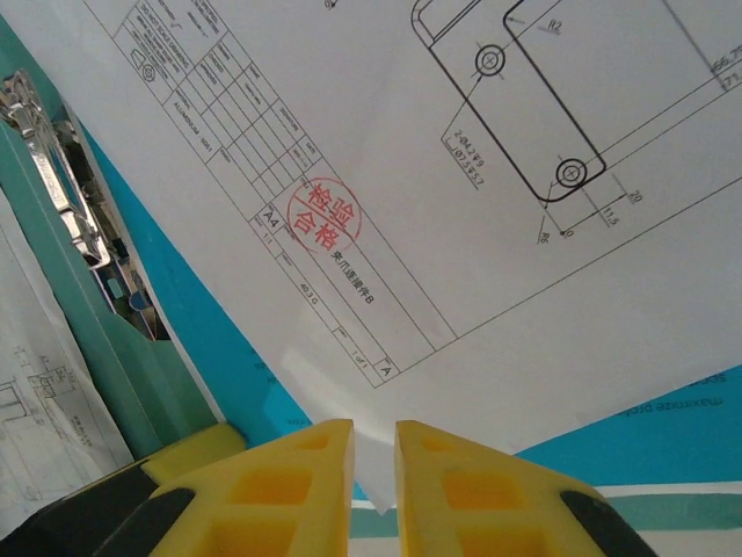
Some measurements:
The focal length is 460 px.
The side offset from the fingertips to the drawing sheet located at (462, 211) works out to 0.024 metres to the right.
To line up on the drawing sheet located at (462, 211), the camera view shows the gripper should go up.
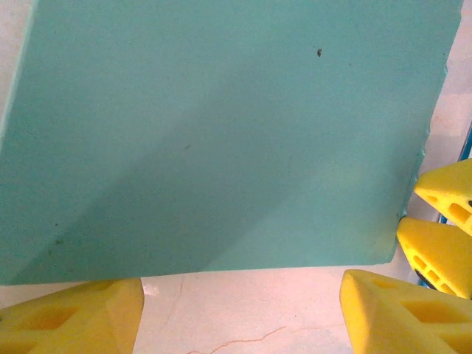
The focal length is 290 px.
The side offset from the fingertips to the teal cover located at (184, 136) works out to 0.020 metres to the left.
To line up on the teal cover located at (184, 136), the camera view shows the gripper should go up.
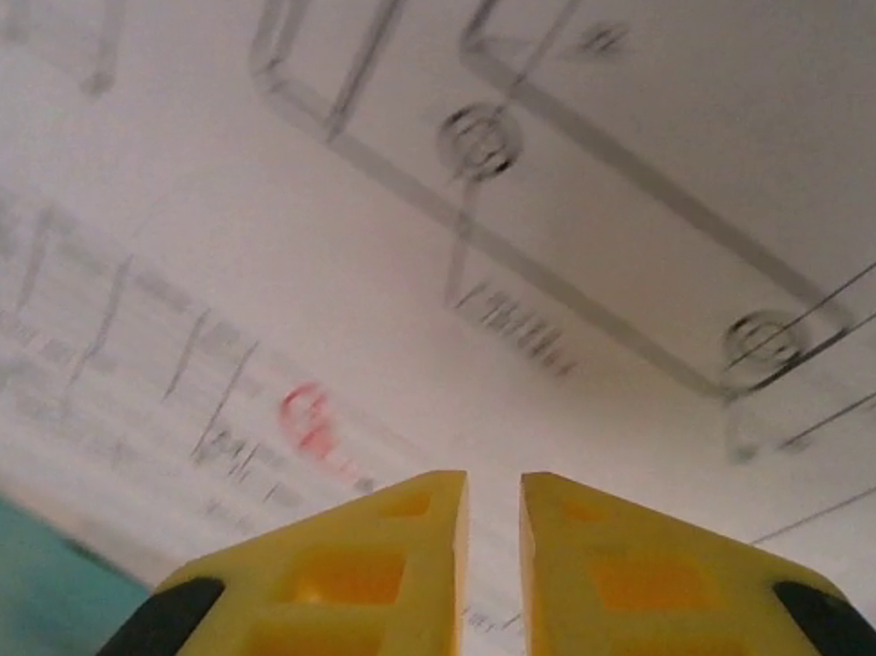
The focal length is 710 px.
The side offset from the fingertips to the drawing sheet located at (363, 152) works out to 0.016 metres to the left.
To line up on the drawing sheet located at (363, 152), the camera view shows the gripper should go up.
